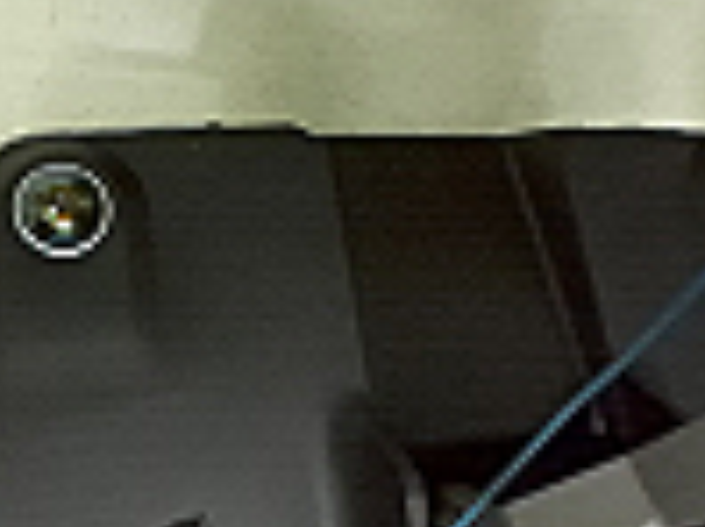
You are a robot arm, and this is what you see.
Of the spot at (24, 395) and the spot at (46, 60), the camera is closer to the spot at (24, 395).
A string stretched from the spot at (167, 210) to the spot at (587, 217) would measure 0.31 m.
The picture puts the spot at (167, 210) at a depth of 0.39 m.
The spot at (587, 217) has a depth from the camera of 0.50 m.
Relative to the camera, the spot at (523, 338) sits at a depth of 0.49 m.
The camera sees the spot at (494, 145) at a depth of 0.55 m.
A string stretched from the spot at (494, 145) to the spot at (267, 402) would measure 0.30 m.
